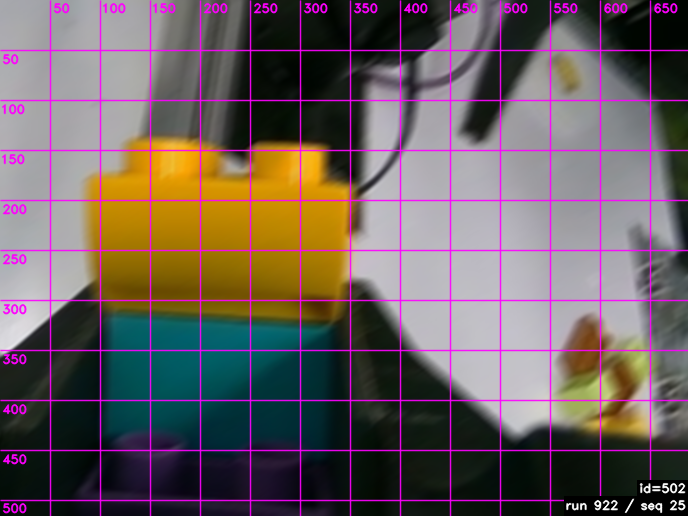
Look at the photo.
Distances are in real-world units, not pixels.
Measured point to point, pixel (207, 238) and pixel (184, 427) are 28 millimeters apart.
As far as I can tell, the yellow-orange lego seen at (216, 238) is 117 millimeters from the camera.
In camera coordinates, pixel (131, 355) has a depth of 124 millimeters.
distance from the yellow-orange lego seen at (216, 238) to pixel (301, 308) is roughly 16 millimeters
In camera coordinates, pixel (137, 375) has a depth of 124 millimeters.
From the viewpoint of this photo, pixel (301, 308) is 124 millimeters away.
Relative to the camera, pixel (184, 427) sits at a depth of 125 millimeters.
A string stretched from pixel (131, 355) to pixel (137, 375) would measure 3 millimeters.
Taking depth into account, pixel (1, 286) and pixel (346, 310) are 312 millimeters apart.
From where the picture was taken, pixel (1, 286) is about 396 millimeters away.
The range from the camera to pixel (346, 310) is 128 millimeters.
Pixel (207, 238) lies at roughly 117 millimeters from the camera.
